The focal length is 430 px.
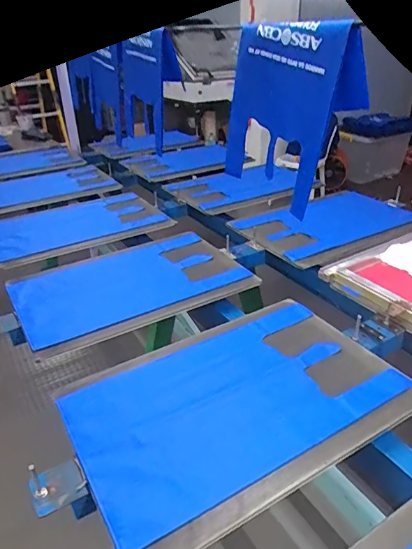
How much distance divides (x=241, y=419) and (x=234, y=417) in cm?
1.2

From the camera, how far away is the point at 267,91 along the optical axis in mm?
1046

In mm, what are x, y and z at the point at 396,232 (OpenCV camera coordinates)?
(613, -133, 1395)

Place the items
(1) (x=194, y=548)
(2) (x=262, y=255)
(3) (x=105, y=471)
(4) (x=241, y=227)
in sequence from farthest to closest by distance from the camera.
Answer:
(4) (x=241, y=227) > (2) (x=262, y=255) > (3) (x=105, y=471) > (1) (x=194, y=548)

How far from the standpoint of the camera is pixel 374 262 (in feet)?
4.055

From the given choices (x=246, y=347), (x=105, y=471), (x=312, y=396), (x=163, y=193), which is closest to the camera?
(x=105, y=471)

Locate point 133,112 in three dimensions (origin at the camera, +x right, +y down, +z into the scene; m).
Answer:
(-0.297, -0.661, 1.770)

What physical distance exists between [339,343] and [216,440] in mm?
366

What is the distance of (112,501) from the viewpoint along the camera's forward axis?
633 mm

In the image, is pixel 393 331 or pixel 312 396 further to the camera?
pixel 393 331

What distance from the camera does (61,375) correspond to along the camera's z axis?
2191 mm

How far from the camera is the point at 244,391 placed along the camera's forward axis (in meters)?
0.823

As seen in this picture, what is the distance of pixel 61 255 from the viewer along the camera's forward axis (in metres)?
1.393

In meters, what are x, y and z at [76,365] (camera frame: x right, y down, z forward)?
(-0.659, 0.463, 2.210)

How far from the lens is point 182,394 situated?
0.817 metres

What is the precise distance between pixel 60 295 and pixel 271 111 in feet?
2.294

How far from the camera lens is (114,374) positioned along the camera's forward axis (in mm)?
870

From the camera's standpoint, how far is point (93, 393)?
32.90 inches

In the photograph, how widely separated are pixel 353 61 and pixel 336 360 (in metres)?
0.591

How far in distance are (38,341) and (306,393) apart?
626 millimetres

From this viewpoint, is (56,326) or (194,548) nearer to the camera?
(194,548)

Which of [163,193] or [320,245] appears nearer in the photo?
[320,245]

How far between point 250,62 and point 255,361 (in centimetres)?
71.0
